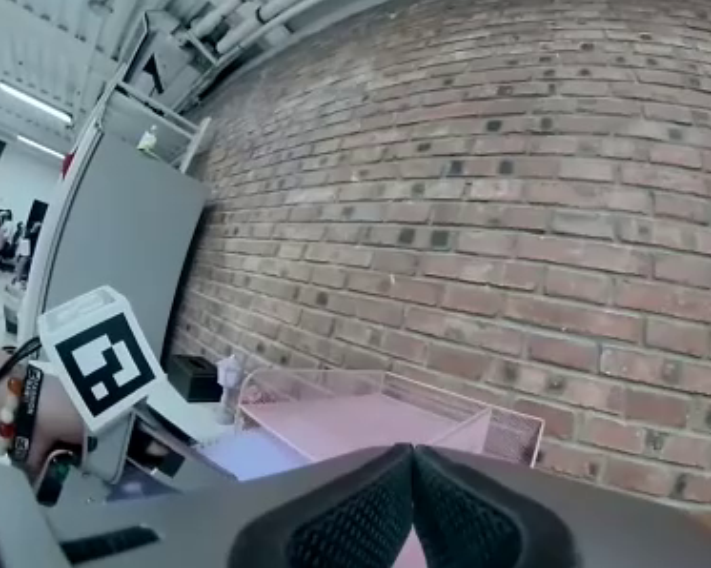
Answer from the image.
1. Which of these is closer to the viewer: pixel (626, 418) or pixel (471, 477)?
Pixel (471, 477)
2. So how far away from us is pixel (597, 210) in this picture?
Around 39.9 cm
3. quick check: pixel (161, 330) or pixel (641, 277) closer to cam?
Pixel (641, 277)
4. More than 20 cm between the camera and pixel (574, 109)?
Yes
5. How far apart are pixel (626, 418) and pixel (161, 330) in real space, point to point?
Around 151.0 cm
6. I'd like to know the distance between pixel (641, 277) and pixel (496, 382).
Around 31.1 cm
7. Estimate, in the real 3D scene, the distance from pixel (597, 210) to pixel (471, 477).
Around 55.0 cm
